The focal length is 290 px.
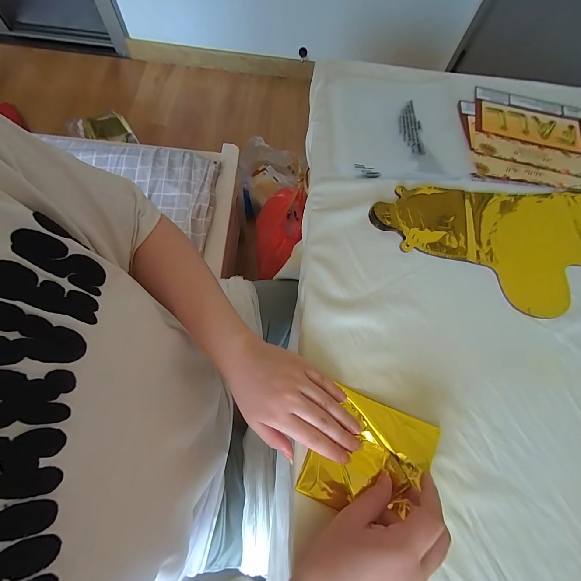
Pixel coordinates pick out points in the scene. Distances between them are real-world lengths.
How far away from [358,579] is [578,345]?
14.49 inches

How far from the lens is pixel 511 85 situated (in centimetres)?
50.3

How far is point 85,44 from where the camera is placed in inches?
60.73

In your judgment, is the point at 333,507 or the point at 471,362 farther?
the point at 471,362

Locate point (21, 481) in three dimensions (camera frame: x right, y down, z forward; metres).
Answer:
(-0.145, 0.103, 0.155)

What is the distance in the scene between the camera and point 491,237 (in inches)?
15.83

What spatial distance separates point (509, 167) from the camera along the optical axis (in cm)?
44.1

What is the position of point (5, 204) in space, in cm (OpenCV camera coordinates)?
(-18.5, -5.6, 18.6)

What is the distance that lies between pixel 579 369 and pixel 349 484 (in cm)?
31.2

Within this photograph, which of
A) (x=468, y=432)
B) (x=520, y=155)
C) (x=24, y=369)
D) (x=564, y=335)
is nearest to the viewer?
(x=24, y=369)

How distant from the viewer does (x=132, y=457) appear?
0.22 metres

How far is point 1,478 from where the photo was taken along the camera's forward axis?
0.15 metres

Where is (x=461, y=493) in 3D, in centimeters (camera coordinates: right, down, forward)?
(17.6, 20.9, 29.6)

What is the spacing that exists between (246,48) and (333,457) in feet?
6.63

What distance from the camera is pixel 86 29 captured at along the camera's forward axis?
4.983ft

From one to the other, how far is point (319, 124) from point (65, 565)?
55.2 cm

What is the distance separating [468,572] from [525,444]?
13.8cm

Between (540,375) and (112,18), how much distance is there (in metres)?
2.13

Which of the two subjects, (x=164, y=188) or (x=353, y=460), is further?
(x=164, y=188)

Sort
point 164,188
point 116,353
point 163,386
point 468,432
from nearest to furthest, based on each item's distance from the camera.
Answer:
point 116,353, point 163,386, point 468,432, point 164,188

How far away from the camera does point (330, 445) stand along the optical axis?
0.29 metres

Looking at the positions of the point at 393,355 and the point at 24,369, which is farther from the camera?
the point at 393,355

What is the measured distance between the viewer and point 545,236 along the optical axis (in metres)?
0.41
